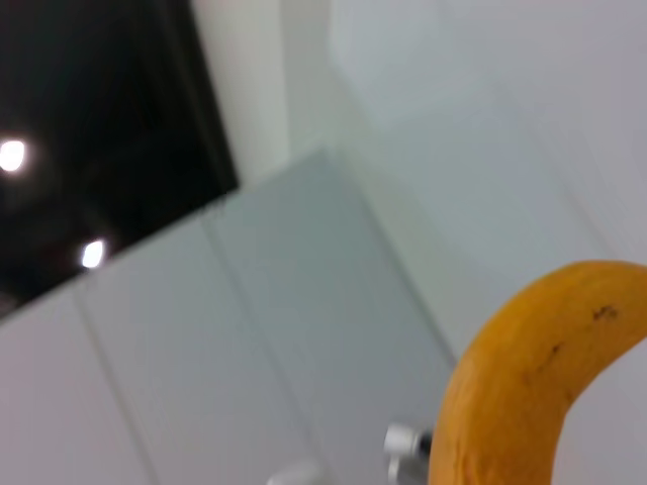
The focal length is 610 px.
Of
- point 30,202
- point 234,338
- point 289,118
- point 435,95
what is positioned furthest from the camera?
point 30,202

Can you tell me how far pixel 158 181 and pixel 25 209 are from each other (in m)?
1.105

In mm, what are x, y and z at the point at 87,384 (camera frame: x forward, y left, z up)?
(1564, 615, -355)

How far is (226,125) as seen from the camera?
345.5cm

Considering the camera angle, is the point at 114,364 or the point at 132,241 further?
the point at 132,241

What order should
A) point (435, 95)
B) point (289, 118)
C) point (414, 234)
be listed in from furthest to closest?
point (289, 118) → point (414, 234) → point (435, 95)

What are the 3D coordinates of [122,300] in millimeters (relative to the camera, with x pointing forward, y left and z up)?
(1607, 541, -146)

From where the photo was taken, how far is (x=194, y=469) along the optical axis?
149.2 centimetres

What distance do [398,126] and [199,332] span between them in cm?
82.7

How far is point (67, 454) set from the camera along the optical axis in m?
1.528

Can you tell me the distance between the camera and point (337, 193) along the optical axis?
5.304ft

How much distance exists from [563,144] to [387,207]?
2.589 feet

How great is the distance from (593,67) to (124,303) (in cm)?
134.0

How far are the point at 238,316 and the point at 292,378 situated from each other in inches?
8.33

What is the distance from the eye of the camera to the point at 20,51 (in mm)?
3819

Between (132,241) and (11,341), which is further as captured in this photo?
(132,241)

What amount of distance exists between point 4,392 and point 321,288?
84.9 cm

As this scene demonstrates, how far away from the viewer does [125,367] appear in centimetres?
156.7

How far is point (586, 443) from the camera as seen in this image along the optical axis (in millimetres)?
915

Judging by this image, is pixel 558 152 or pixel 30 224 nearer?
pixel 558 152

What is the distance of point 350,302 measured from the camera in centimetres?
154.7

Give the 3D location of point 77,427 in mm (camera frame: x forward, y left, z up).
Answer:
(1541, 631, -458)

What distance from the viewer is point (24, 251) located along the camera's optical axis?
531.9 cm
